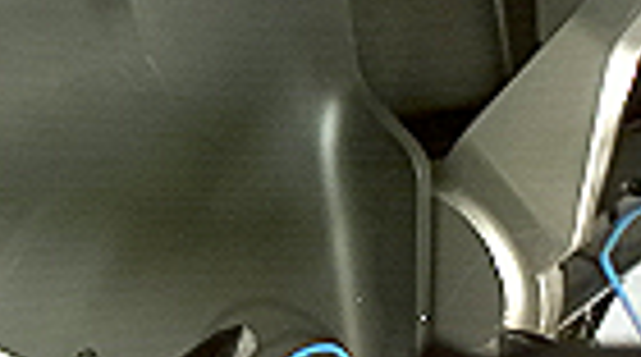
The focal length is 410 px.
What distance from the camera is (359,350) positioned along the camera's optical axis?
26.5 centimetres

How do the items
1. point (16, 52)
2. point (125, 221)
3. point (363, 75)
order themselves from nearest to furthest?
point (16, 52) < point (125, 221) < point (363, 75)

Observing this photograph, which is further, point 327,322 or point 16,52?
point 327,322

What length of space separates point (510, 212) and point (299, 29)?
144 mm

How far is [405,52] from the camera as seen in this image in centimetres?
30.6

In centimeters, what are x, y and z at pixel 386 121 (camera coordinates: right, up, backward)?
(3.6, 3.2, -23.0)

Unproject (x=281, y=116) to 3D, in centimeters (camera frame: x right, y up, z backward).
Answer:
(-2.1, 3.3, -22.2)

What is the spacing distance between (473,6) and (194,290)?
305mm

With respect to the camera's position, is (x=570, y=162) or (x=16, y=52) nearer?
(x=16, y=52)

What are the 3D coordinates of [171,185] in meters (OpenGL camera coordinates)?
(-0.071, -0.003, -0.192)

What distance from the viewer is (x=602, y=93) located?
178 mm

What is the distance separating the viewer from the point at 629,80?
178mm

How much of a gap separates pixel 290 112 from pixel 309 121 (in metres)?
0.013

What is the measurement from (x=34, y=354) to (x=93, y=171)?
0.079 m

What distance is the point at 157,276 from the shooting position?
191 millimetres

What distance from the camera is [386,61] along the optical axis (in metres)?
0.296

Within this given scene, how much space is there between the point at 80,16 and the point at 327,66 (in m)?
0.125

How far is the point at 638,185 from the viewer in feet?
0.615

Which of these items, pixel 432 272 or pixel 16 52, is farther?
pixel 432 272

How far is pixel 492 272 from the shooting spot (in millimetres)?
216

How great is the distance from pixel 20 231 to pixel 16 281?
2.0 cm

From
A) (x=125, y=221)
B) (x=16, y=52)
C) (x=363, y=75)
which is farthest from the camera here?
(x=363, y=75)

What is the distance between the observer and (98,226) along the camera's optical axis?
0.570 feet
